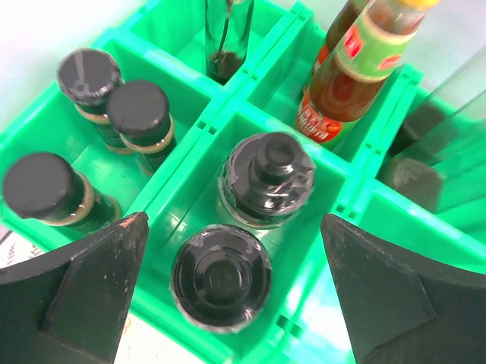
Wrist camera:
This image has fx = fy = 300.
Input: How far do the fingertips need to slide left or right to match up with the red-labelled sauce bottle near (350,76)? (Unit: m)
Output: 0.077 right
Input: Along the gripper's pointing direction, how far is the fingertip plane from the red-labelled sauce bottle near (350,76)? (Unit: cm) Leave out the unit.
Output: 10.5
